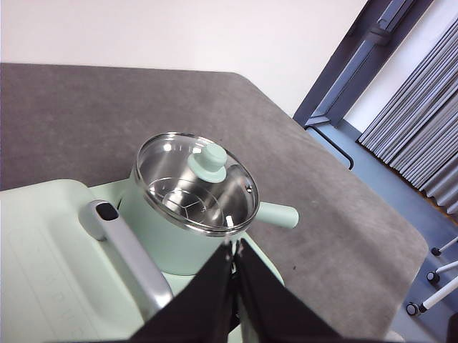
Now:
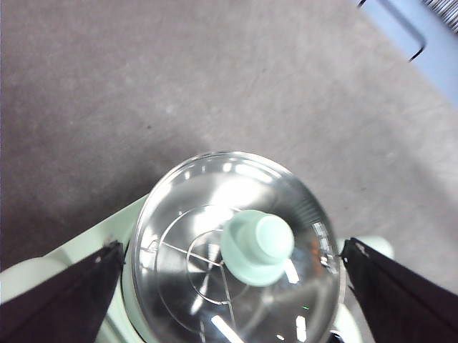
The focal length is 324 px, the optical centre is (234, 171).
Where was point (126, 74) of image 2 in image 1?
[126, 126]
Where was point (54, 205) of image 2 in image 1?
hidden
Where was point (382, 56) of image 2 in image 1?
[307, 145]
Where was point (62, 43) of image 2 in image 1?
[85, 104]
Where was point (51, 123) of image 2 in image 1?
[73, 142]
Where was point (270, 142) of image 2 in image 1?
hidden
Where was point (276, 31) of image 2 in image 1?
[230, 121]
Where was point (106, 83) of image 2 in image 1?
[112, 128]
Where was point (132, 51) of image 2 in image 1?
[131, 115]
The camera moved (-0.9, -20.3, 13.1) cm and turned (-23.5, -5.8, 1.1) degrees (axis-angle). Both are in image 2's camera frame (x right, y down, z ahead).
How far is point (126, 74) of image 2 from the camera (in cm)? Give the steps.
Same point in image 1: (126, 126)
Lens distortion: small
With the camera's turn undone = (126, 126) rotated by (23.5, 5.8, -1.1) degrees = (146, -21)
Disparity in y = -21 - 74 = -95 px
Pixels from centre = -21 - 171 = -192 px
Depth = (focal length * move down - pixels from centre * move ahead) / disparity = (324 * (-20.3) - (-192) * 13.1) / (-95) = (-6577.2 - (-2515.2)) / (-95) = -4062 / (-95) = 42.8 cm
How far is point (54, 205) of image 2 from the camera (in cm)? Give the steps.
Same point in image 1: hidden, so can't triangulate
Depth: about 33.1 cm
